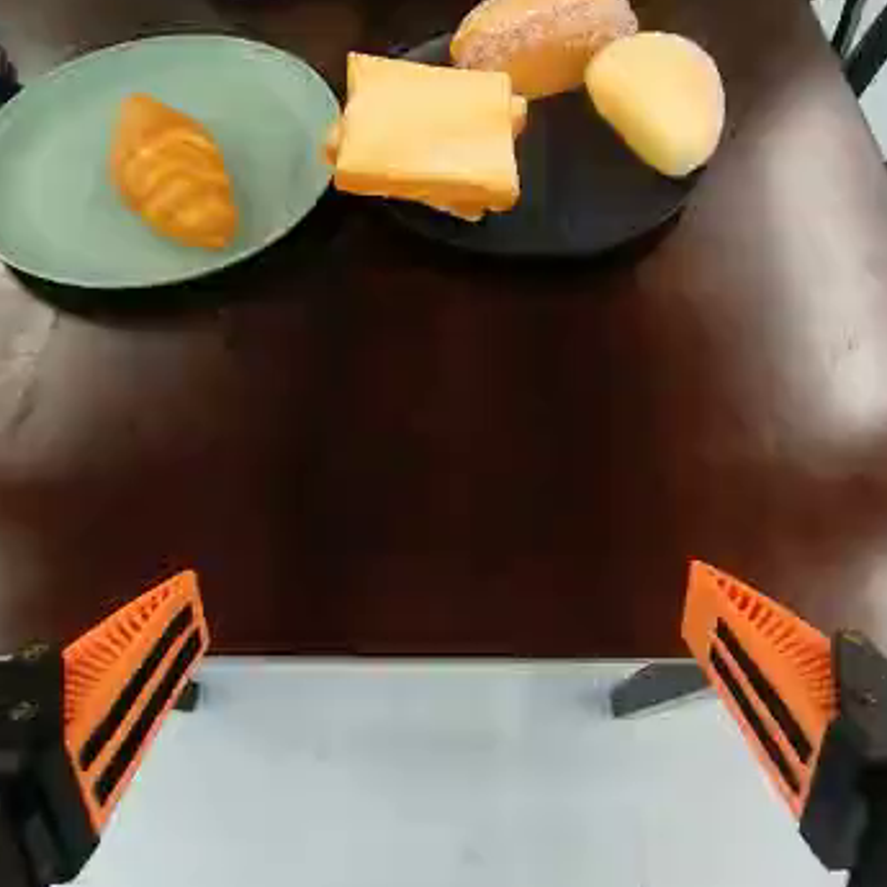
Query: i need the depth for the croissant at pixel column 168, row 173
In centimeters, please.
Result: 37.5cm
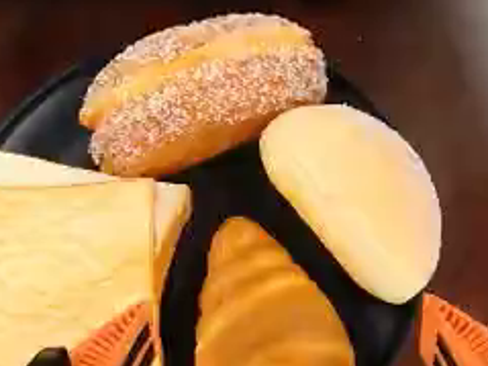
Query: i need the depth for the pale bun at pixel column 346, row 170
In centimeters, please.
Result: 22.7cm
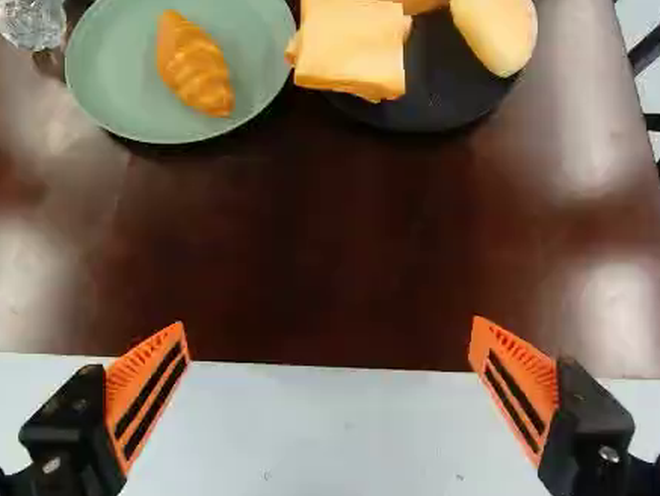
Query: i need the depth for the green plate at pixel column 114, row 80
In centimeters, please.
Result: 40.1cm
